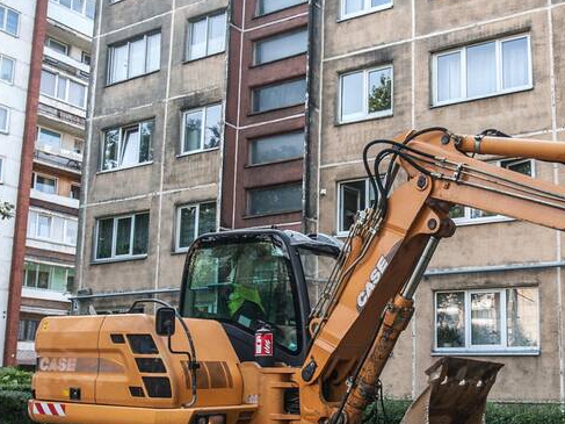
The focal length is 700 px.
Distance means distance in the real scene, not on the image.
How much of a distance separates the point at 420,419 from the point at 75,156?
4137 cm

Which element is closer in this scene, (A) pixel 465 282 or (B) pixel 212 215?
(A) pixel 465 282

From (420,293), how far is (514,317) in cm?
242

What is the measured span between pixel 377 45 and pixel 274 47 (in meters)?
4.90

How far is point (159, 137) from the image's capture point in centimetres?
2423

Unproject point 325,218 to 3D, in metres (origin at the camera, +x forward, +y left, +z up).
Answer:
(19.11, -1.20, -0.20)

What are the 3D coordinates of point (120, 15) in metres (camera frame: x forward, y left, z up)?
(26.90, 5.70, 6.96)

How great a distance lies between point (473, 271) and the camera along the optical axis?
51.3 ft

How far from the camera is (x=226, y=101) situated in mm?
22813

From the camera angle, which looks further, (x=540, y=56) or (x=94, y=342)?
(x=540, y=56)

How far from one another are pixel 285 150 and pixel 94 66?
897cm

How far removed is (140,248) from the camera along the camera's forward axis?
78.2 ft

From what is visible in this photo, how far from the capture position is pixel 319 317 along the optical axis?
6136mm

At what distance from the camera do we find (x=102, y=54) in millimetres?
26958

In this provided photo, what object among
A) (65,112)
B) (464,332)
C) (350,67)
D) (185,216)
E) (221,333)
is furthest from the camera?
(65,112)

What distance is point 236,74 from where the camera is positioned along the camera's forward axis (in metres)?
23.3

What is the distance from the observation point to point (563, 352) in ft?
46.1

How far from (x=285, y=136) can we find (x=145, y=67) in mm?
6586

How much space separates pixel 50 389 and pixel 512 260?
10826mm

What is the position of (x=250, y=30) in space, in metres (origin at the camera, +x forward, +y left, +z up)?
(23.55, 0.96, 5.78)

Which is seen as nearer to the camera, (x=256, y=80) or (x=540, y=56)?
(x=540, y=56)

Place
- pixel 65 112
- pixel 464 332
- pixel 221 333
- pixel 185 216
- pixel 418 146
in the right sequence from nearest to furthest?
pixel 418 146
pixel 221 333
pixel 464 332
pixel 185 216
pixel 65 112

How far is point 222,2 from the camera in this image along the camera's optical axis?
24269 mm
